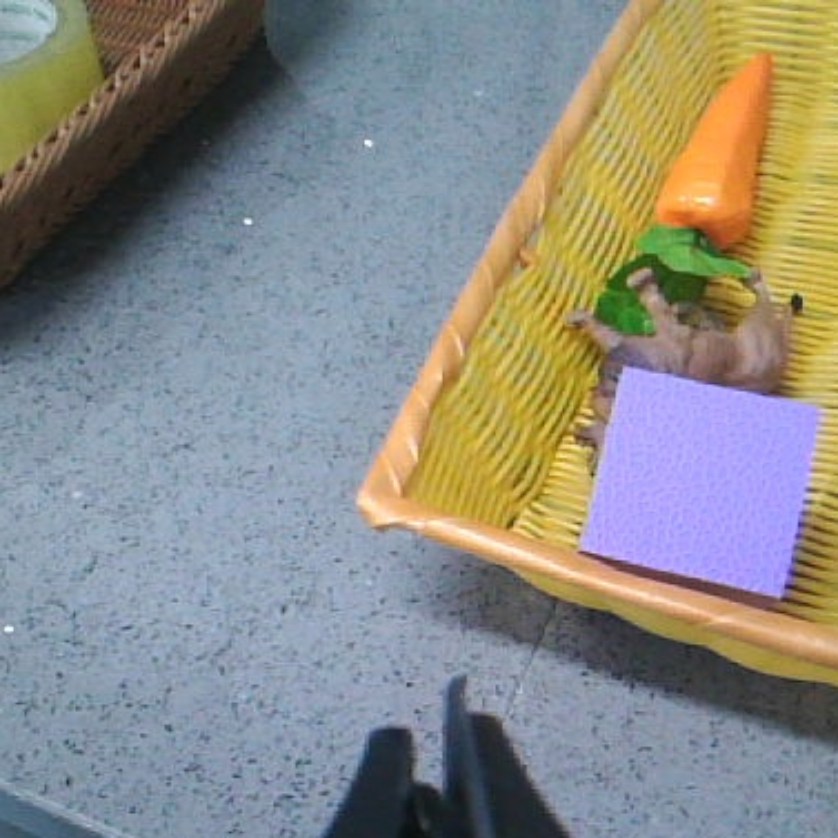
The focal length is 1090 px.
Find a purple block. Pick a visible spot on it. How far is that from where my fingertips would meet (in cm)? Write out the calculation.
Where the fingertips would meet: pixel (445, 808), depth ≈ 11.7 cm
Purple block: pixel (703, 467), depth ≈ 32.5 cm
Forward = object depth - fingertip depth = 32.5 - 11.7 = 20.8 cm
Right of the fingertips ≈ 8.2 cm
Down from the fingertips ≈ -4.4 cm
Straight-line distance = √(forward² + right² + down²) = √(20.8² + 8.2² + (-4.4)²) = 22.8 cm
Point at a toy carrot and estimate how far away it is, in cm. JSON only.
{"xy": [707, 190], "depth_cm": 45.8}
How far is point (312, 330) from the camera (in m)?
0.48
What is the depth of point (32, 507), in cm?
42.7
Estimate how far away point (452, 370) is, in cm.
37.4
